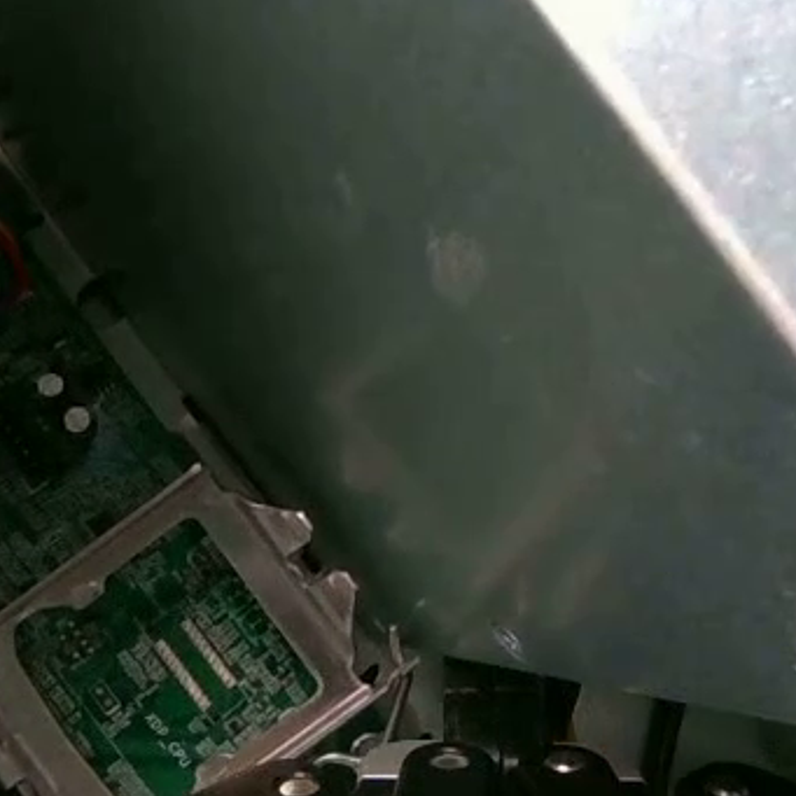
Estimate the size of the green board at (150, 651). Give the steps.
Physical size ≈ 3.6 cm
Edges: (105, 591), (225, 752)
Size in pixels = sqrt((225 - 105)^2 + (752 - 591)^2) = 201 px
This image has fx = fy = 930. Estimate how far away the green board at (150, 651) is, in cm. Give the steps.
Distance = focal length * physical size / size in pixels = 930 * 3.6 / 201 = 16.7 cm
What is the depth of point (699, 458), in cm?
6.4
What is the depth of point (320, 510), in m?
0.159
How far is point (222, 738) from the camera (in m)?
0.167
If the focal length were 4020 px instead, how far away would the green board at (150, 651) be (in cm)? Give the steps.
Distance = focal length * physical size / size in pixels = 4020 * 3.6 / 201 = 72.0 cm
